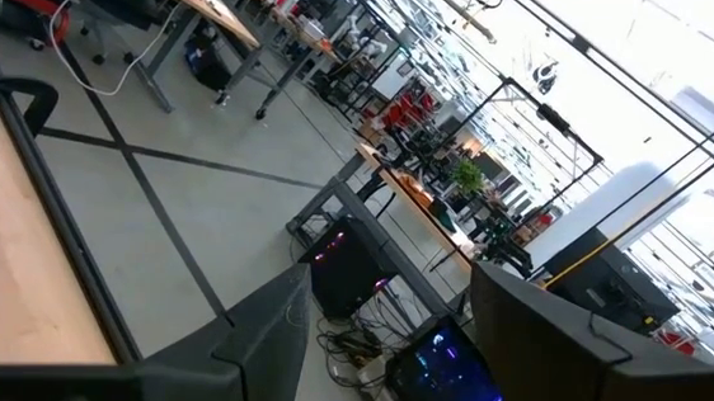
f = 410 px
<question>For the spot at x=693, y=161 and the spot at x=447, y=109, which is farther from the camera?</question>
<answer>the spot at x=447, y=109</answer>
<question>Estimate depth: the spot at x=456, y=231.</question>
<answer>roughly 2.71 m</answer>
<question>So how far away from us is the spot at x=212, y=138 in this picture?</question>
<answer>roughly 3.17 m</answer>
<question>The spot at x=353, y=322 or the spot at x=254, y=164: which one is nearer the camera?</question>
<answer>the spot at x=353, y=322</answer>
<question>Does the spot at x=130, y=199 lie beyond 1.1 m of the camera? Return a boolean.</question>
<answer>true</answer>
